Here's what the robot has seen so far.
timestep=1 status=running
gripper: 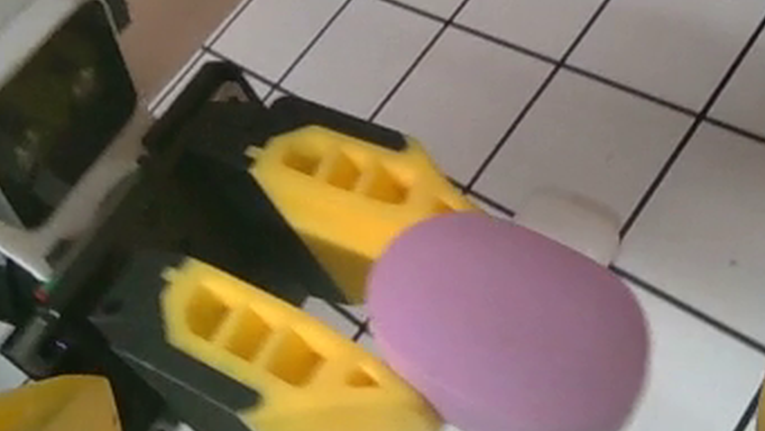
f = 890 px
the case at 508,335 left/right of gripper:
Right.
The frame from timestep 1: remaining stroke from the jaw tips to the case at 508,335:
62 mm.
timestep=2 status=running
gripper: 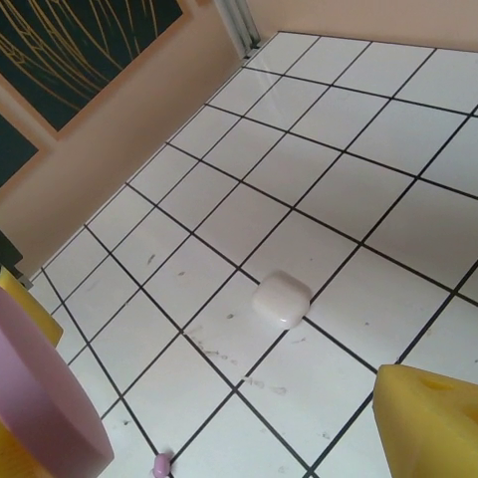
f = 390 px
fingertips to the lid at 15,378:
36 mm left / 22 mm up / 19 mm back.
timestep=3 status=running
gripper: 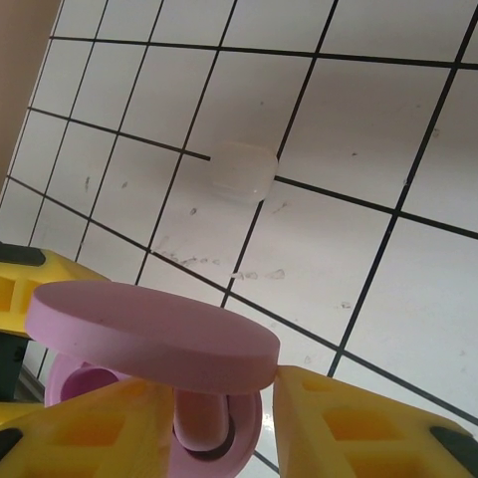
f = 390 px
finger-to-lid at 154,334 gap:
29 mm.
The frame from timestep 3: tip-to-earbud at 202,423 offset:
5 mm left / 7 mm down / 4 mm back.
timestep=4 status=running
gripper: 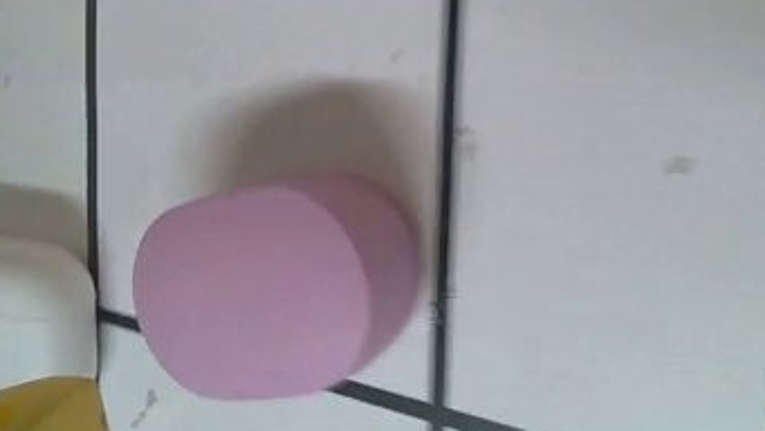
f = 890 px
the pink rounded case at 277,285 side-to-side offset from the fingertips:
28 mm left.
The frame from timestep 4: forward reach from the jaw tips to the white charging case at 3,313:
103 mm.
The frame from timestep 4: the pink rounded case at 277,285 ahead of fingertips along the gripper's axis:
62 mm.
